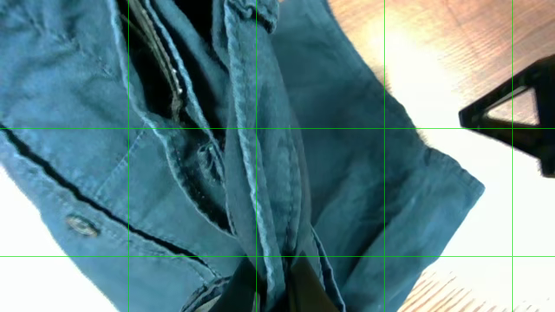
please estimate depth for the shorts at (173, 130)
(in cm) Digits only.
21.8
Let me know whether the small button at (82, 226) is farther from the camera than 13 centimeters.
Yes
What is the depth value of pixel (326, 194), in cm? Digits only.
24.4
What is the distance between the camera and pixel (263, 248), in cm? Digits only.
8.0
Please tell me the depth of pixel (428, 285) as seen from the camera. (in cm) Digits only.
25.2
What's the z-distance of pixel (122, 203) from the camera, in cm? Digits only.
20.8
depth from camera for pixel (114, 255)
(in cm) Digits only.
21.2
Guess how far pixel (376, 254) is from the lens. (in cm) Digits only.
24.3
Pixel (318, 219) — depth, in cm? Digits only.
23.7
